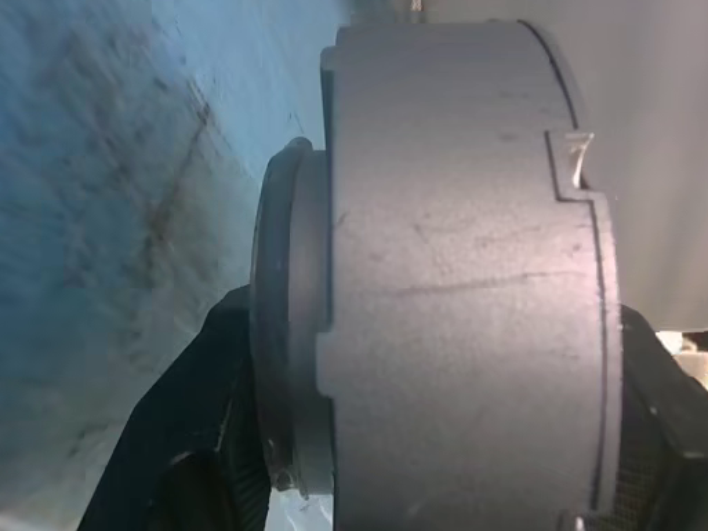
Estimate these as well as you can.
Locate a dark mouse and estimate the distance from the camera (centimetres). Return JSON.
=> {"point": null, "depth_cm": null}
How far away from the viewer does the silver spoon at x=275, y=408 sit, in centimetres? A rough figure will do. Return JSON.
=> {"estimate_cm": null}
